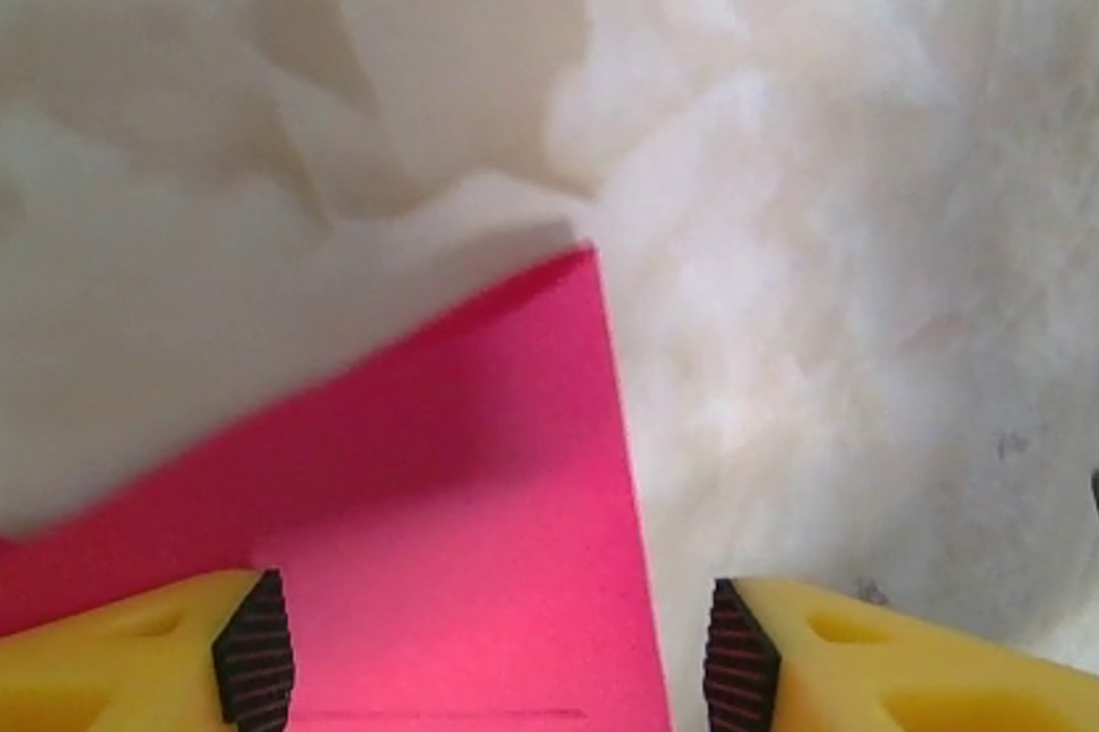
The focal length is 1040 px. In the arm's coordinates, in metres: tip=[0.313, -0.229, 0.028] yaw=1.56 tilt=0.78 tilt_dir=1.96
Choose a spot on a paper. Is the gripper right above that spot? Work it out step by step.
Paper: at (437, 498)
Spot straight below the gripper: (402, 568)
Gap right in the image ≈ 0.005 m
Gap up in the image ≈ 0.006 m
Image right, in the arm's axes = (cos(yaw), sin(yaw)) = (cos(1.56), sin(1.56)) = (0.011, 1.000)
Image up, in the arm's axes = (-sin(yaw), cos(yaw)) = (-1.000, 0.011)
Move = gap right × image right + gap up × image up = 0.005 × (0.011, 1.000) + 0.006 × (-1.000, 0.011) = (-0.006, 0.005) m
Goal = tip + move = (0.313, -0.229) + (-0.006, 0.005) = (0.307, -0.224) m
Length of the move = √((-0.006)² + 0.005²) = 0.008 m
Lined up (within 0.02 m)? 0.008 < 0.02, so yes
